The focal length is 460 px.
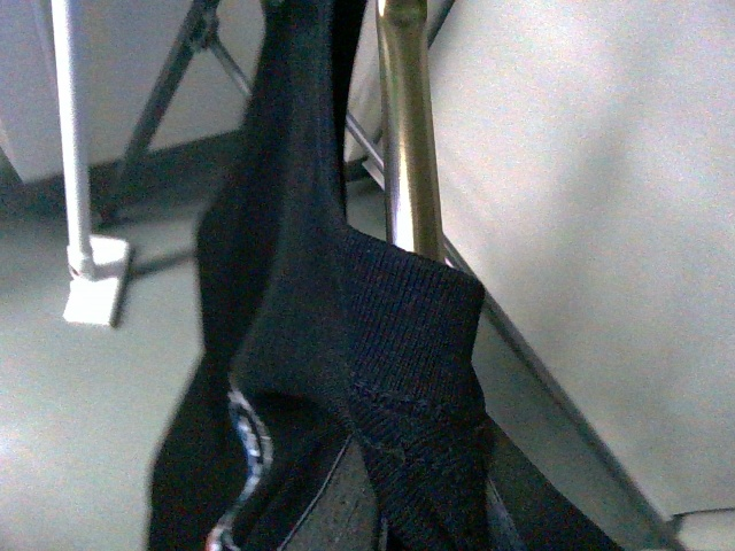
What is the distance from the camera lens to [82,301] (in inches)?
38.11

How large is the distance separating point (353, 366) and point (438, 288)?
0.018 m

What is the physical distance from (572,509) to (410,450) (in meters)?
0.023

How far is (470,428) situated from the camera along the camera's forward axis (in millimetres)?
69

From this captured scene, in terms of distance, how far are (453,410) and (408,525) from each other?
1.8 cm

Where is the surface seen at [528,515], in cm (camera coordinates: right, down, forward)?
(2.2, 3.1, 6.1)

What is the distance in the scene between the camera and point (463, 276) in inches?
2.84

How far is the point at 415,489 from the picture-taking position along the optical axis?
2.61 inches

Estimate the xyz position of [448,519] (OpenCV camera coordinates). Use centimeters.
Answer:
(1.2, 3.5, 6.7)

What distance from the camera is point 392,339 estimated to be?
69 millimetres

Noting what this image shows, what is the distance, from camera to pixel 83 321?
37.20 inches

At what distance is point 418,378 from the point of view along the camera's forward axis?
0.069m

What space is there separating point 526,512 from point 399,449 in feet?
0.062

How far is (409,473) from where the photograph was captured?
0.066m

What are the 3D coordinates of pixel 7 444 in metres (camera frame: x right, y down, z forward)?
(-0.633, 0.288, 0.796)

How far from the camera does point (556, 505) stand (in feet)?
0.209
